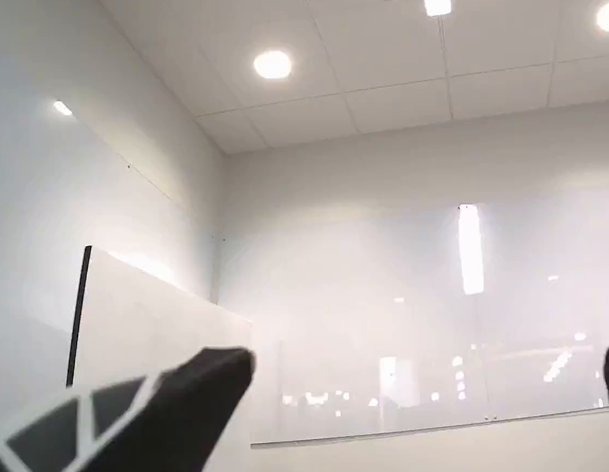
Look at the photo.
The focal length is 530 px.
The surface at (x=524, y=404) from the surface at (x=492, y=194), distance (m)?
Roughly 1.22 m

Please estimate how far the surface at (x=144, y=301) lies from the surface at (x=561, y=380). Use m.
Roughly 1.98 m

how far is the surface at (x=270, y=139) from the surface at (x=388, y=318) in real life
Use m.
Roughly 1.41 m

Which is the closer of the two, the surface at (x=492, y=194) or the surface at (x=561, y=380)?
The surface at (x=561, y=380)

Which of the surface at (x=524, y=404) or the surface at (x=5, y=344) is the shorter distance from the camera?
The surface at (x=5, y=344)

